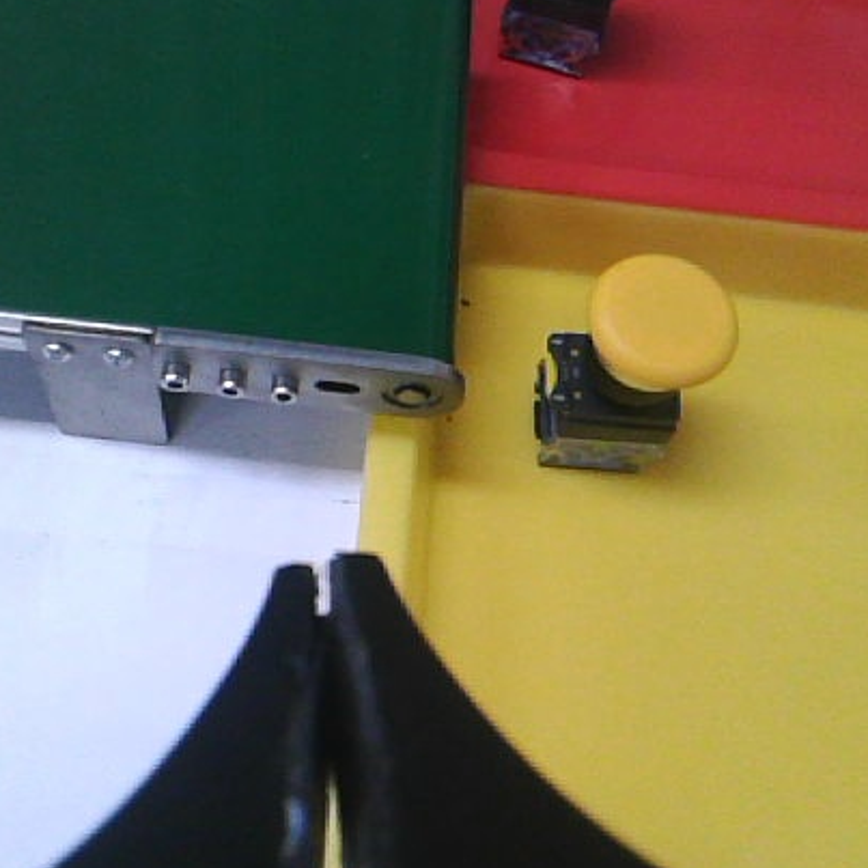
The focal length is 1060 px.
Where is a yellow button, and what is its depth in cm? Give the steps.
Location: (662, 319)
Opposite edges: (591, 322), (735, 322)
Size in pixels = 735 - 591 = 144 px
Actual size ≈ 3.6 cm
Depth = focal length × actual size / size in pixels = 1060 × 3.6 / 144 = 26.5 cm
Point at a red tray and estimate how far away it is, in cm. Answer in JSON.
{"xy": [806, 65], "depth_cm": 41.1}
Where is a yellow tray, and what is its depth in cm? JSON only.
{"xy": [744, 642], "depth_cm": 30.8}
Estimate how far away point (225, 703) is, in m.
0.084
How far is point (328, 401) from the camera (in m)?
0.284
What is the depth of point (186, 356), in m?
0.271
